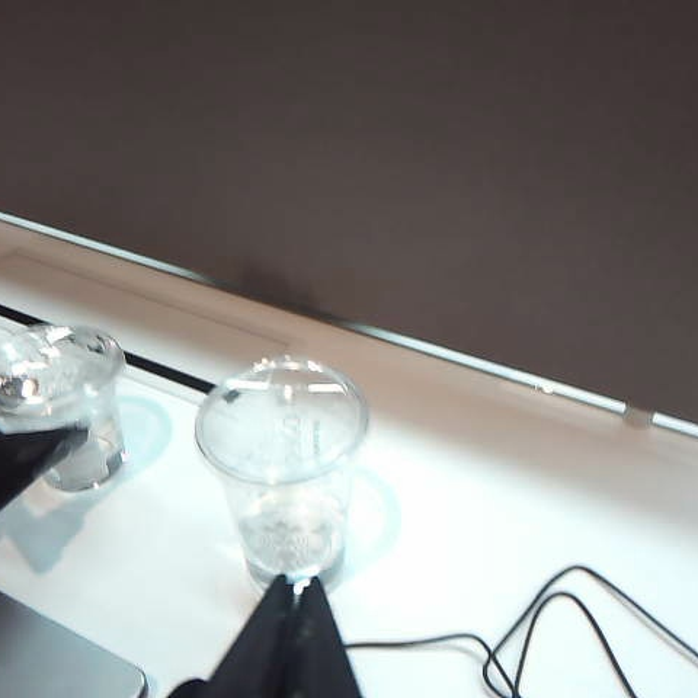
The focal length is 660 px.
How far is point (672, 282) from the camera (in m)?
0.46
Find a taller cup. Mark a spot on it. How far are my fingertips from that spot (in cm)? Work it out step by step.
Where the fingertips would meet: at (301, 604), depth ≈ 9.6 cm
Taller cup: at (281, 467), depth ≈ 34.0 cm
Forward = object depth - fingertip depth = 34.0 - 9.6 = 24.4 cm
Right of the fingertips ≈ -3.3 cm
Down from the fingertips ≈ 2.5 cm
Distance = sqrt(forward^2 + right^2 + down^2) = sqrt(24.4^2 + (-3.3)^2 + 2.5^2) = 24.7 cm
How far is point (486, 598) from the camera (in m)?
0.44
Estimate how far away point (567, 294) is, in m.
0.51
